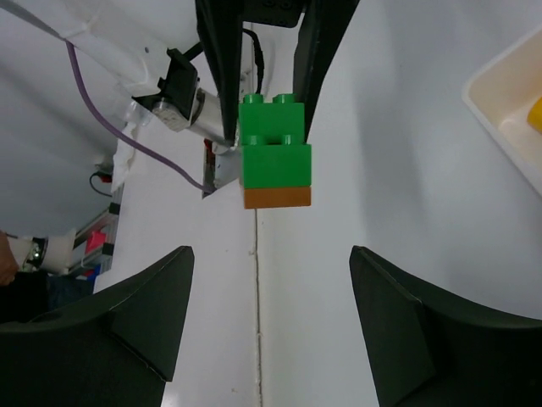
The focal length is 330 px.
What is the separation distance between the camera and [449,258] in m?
0.268

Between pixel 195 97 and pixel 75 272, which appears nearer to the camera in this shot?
pixel 195 97

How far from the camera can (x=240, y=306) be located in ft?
1.395

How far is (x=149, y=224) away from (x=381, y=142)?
0.524m

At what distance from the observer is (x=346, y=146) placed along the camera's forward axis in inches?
14.82

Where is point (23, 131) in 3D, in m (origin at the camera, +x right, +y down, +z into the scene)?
(-0.862, -0.260, 1.118)

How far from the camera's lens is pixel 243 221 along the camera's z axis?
1.533ft

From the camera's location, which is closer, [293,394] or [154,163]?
[293,394]

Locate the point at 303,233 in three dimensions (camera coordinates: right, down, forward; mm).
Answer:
(31, 30, 387)

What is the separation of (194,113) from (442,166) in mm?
345

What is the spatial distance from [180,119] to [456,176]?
1.177ft

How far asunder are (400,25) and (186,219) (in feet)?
1.413

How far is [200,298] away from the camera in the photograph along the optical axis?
0.491 m

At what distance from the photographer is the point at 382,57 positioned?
1.229ft

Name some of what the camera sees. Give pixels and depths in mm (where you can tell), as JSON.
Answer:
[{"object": "yellow-orange brick", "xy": [536, 114]}, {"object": "tabletop", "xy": [257, 322], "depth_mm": 398}]

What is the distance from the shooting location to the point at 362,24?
0.411 m

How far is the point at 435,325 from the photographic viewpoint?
0.073 meters

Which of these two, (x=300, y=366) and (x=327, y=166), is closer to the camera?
(x=300, y=366)
